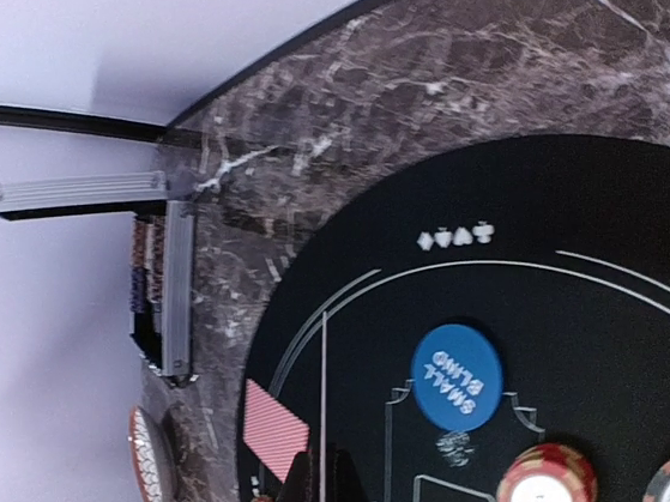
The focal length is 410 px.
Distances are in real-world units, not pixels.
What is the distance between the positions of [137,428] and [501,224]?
2.246 feet

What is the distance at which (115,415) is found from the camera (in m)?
0.680

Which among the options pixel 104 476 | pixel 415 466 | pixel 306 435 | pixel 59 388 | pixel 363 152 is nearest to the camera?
pixel 415 466

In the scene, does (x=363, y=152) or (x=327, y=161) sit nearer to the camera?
(x=363, y=152)

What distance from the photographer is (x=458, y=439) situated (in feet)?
0.553

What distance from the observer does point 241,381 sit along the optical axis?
34.1 centimetres

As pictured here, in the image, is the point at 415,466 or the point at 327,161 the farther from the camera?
the point at 327,161

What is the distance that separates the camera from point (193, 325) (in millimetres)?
447

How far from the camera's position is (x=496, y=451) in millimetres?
152

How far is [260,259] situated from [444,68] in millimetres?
203

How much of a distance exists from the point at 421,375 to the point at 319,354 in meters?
0.086

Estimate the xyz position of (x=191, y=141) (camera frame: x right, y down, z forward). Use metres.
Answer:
(-0.184, -0.141, 0.493)

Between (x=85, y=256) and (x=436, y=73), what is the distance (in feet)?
2.243

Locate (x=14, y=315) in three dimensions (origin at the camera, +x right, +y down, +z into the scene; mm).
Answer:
(-563, 112, 565)

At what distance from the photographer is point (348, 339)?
0.767 feet

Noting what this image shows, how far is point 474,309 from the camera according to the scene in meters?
0.170

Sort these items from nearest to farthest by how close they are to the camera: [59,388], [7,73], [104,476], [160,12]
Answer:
1. [160,12]
2. [7,73]
3. [59,388]
4. [104,476]

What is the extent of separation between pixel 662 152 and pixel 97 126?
2.533ft

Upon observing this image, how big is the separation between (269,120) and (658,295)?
30.0 cm

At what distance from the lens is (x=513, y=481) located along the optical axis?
134 mm

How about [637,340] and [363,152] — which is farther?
[363,152]

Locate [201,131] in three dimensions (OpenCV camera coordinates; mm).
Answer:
(-160, -146, 465)

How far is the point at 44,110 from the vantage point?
1.842 feet
